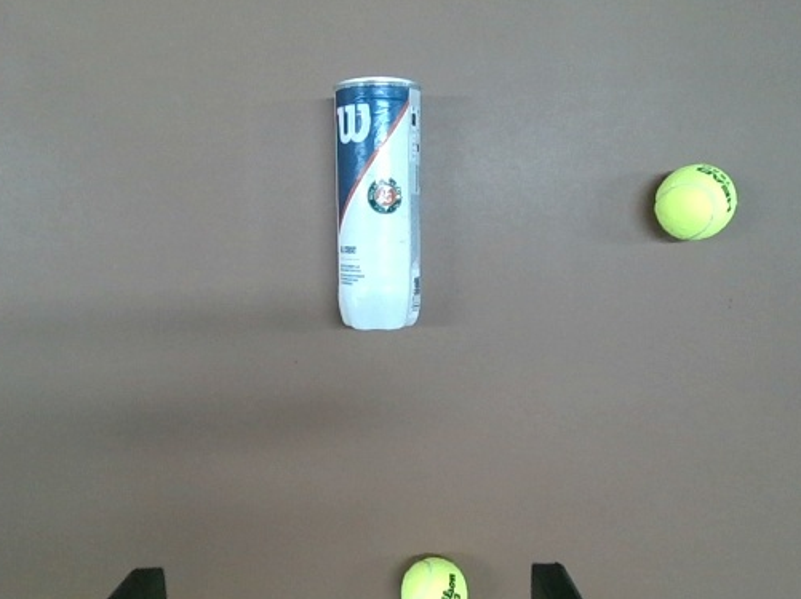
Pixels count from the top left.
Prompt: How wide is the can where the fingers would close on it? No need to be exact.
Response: A gripper closing on the can needs an opening of about 69 mm.

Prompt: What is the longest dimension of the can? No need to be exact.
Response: At full length, the can measures close to 207 mm.

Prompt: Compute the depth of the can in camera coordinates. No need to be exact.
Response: The camera is separated from the can by 507 mm.

